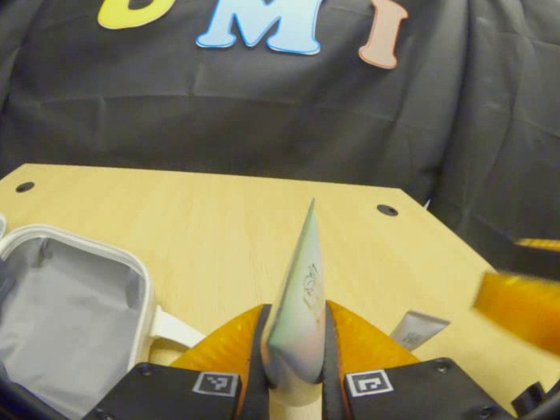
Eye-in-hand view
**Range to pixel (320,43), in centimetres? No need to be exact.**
67 cm

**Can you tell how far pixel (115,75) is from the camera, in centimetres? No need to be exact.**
63 cm

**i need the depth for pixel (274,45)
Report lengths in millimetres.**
656 mm

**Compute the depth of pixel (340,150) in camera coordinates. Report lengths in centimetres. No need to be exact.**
88 cm

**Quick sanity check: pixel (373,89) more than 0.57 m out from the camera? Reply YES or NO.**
YES

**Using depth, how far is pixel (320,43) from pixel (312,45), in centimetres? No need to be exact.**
3 cm

